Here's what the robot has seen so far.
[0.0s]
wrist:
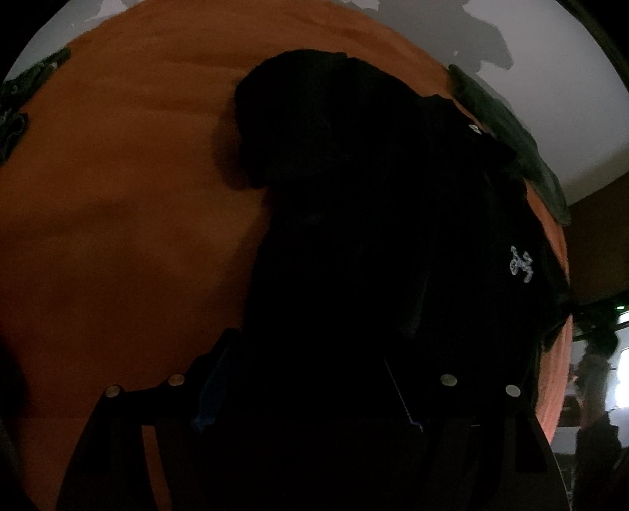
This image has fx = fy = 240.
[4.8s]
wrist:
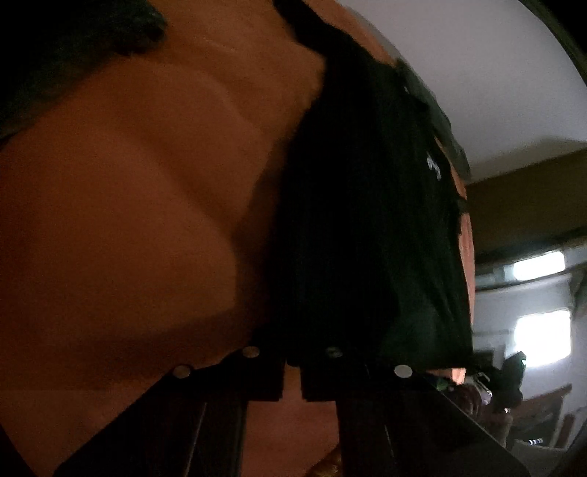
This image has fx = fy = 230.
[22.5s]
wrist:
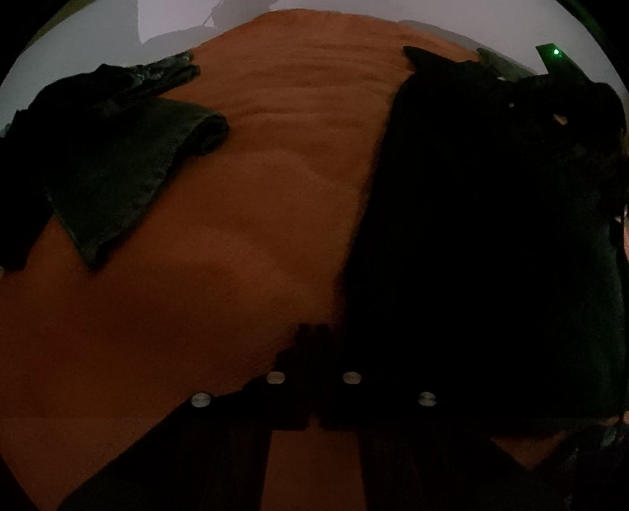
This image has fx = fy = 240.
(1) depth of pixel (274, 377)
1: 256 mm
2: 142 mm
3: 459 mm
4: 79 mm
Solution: 4: 79 mm
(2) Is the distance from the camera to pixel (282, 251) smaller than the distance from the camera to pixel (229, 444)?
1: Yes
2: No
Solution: 2: No
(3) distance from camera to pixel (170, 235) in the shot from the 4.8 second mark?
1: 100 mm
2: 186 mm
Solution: 1: 100 mm
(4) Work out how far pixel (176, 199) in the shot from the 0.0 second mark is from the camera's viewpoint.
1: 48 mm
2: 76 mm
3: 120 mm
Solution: 3: 120 mm
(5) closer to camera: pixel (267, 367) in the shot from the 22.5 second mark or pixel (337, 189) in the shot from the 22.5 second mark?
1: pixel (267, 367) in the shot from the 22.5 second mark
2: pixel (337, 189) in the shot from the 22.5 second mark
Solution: 1: pixel (267, 367) in the shot from the 22.5 second mark
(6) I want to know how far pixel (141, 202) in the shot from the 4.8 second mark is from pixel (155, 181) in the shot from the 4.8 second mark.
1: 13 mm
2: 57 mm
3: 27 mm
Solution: 1: 13 mm
